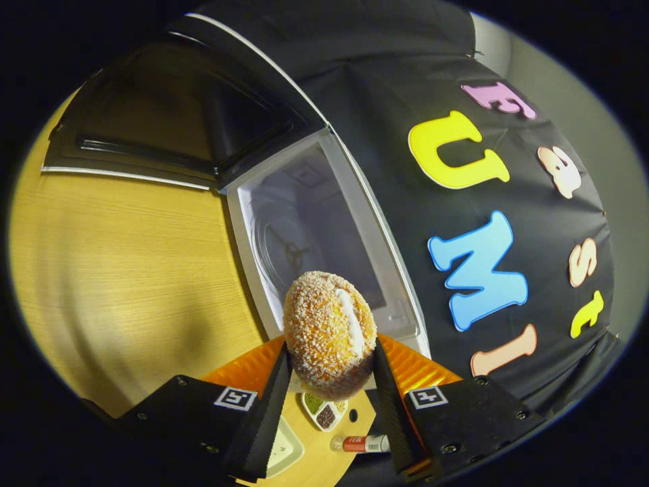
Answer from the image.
- Tell me the distance between the spot at pixel (321, 304) and the spot at pixel (323, 294). (Unit: inches) Tell me briefly.
- Estimated: 0.3 inches.
- camera to the spot at pixel (381, 365) distance pls
(Unit: inches) Tell me briefly.
- Roughly 3.8 inches.
- Distance of the spot at pixel (478, 170) from the lens, in inches? Tell me briefly.
- Looks like 19.9 inches.
- Along the viewing direction, how far away is the spot at pixel (364, 351), in inches? Tell me briefly.
- 4.2 inches.
